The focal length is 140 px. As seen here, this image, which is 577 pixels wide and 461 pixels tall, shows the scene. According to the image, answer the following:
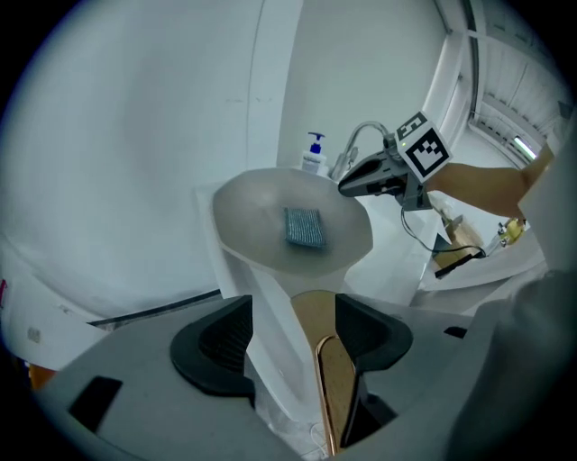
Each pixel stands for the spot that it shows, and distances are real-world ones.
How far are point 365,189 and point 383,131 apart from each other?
12.27 inches

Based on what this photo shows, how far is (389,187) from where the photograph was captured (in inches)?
7.61

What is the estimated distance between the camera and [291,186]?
352 mm

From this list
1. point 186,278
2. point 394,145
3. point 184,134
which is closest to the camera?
point 394,145

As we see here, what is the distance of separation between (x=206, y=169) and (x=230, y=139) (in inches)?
4.15

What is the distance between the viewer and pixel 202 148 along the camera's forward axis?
0.902ft

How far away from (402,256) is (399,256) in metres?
0.012

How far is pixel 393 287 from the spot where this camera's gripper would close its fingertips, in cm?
37.9

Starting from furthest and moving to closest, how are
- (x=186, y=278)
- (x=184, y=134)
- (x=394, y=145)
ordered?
(x=186, y=278), (x=184, y=134), (x=394, y=145)

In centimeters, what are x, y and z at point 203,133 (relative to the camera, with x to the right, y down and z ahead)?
(-21.1, -23.2, 25.2)

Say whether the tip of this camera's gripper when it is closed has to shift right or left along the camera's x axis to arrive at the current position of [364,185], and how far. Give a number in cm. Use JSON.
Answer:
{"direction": "right", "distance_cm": 11.8}

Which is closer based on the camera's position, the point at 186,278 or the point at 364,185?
the point at 364,185

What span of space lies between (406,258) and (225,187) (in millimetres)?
573

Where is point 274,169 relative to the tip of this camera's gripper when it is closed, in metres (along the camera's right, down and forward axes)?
(-0.052, -0.213, 0.229)

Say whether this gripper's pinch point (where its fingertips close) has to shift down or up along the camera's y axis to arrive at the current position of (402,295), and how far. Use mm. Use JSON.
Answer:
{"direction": "down", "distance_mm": 138}

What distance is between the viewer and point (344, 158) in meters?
0.468

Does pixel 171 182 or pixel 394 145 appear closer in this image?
pixel 394 145

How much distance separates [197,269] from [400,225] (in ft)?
3.077

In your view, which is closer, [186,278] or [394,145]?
[394,145]

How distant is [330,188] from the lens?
33.4 centimetres

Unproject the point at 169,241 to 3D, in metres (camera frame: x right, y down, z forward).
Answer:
(-0.445, 0.042, 0.397)

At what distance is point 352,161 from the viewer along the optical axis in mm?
514

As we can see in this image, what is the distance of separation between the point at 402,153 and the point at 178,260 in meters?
0.752

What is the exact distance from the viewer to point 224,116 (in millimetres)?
248

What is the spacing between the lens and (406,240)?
42.6 centimetres

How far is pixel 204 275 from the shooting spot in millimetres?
634

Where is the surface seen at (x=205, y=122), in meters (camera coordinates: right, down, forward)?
(-0.201, -0.251, 0.237)
